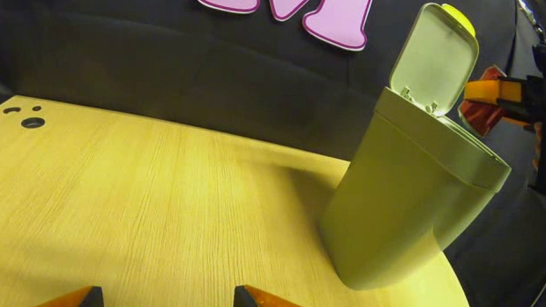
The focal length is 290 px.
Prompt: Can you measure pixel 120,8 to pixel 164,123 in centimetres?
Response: ~33.0 centimetres

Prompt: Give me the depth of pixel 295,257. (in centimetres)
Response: ~43.8 centimetres

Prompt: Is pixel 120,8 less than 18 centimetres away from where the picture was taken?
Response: Nope

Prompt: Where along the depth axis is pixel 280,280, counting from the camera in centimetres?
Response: ~38.3 centimetres

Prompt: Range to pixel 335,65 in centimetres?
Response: ~58.4 centimetres

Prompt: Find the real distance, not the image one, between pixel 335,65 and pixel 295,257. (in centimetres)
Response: ~43.6 centimetres

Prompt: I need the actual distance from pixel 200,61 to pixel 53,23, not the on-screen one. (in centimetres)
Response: ~32.2 centimetres

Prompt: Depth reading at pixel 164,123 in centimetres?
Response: ~63.8 centimetres

